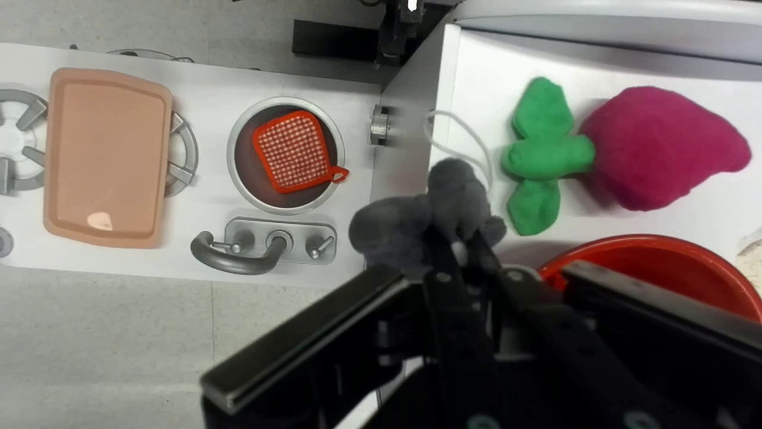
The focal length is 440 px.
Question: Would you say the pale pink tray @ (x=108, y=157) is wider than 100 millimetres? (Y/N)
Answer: Y

